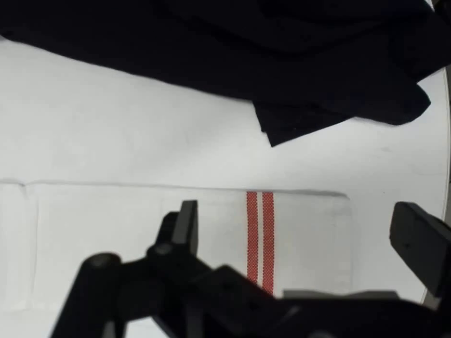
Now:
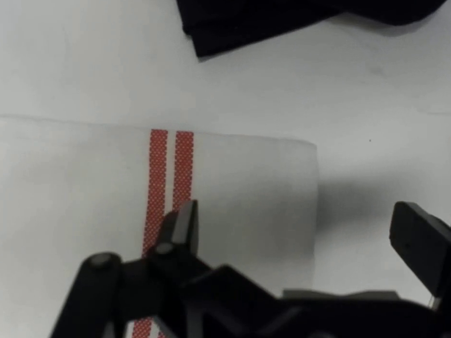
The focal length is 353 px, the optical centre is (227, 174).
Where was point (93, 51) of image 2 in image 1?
[204, 145]
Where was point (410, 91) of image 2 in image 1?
[408, 161]
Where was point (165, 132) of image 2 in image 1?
[255, 193]
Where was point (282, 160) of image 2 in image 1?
[329, 207]
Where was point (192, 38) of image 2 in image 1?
[267, 133]
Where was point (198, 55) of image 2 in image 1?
[271, 143]
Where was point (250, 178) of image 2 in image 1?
[310, 219]
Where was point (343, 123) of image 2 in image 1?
[366, 183]
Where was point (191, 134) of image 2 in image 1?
[271, 194]
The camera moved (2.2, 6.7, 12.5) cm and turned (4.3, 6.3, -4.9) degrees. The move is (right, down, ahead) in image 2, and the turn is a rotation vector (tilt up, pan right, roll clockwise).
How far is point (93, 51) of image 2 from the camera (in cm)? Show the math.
Same point in image 1: (204, 145)
Lens distortion: small
Corrected for the turn = (204, 145) rotated by (-4.3, -6.3, 4.9) degrees = (166, 168)
Parallax in y = 168 − 51 = 117 px
Pixels from centre = 168 − 174 = -6 px
Depth = (focal length × move down − pixels from centre × move ahead) / parallax = (353 × 6.7 − (-6) × 12.5) / 117 = (2365.1 − (-75)) / 117 = 2440.1 / 117 = 20.9 cm
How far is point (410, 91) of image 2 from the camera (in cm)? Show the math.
Same point in image 1: (408, 161)
Lens distortion: small
Corrected for the turn = (408, 161) rotated by (-4.3, -6.3, 4.9) degrees = (361, 201)
Parallax in y = 201 − 91 = 110 px
Pixels from centre = 201 − 174 = 27 px
Depth = (focal length × move down − pixels from centre × move ahead) / parallax = (353 × 6.7 − 27 × 12.5) / 110 = (2365.1 − 337.5) / 110 = 2027.6 / 110 = 18.4 cm
